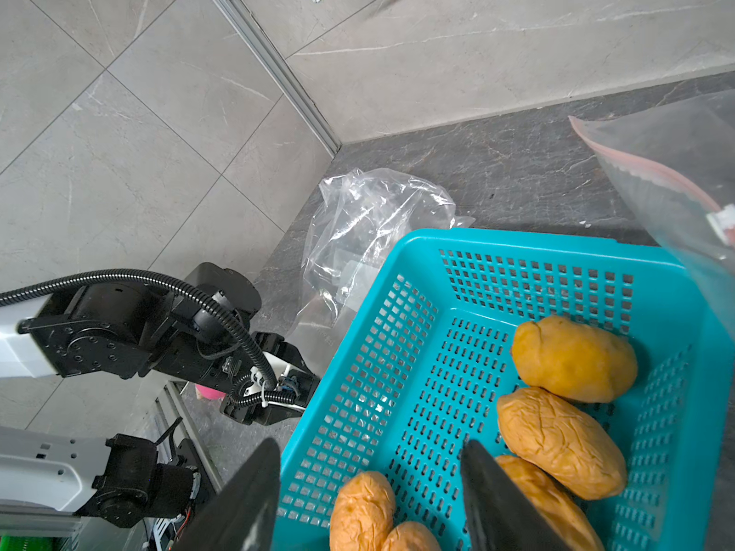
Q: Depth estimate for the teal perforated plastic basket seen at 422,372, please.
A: about 36.8 centimetres
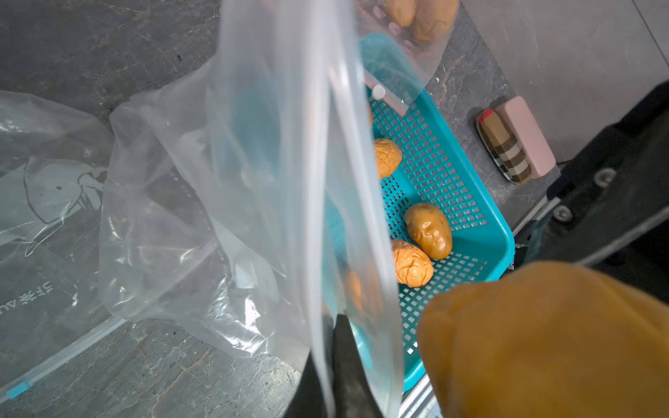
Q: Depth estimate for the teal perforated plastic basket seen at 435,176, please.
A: about 36.3 centimetres
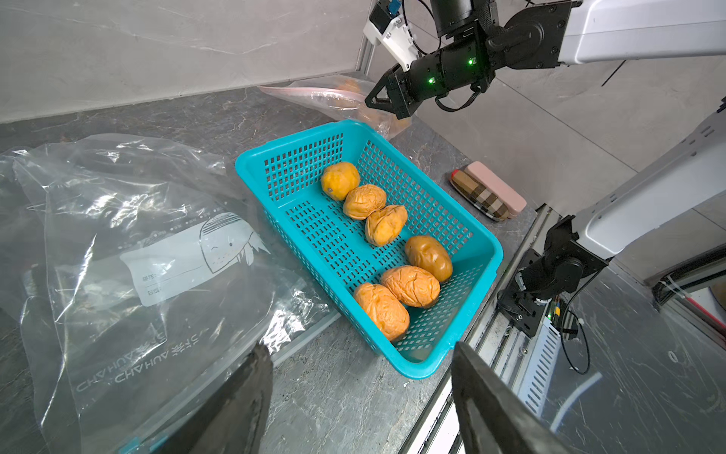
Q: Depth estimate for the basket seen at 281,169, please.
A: about 41.1 centimetres
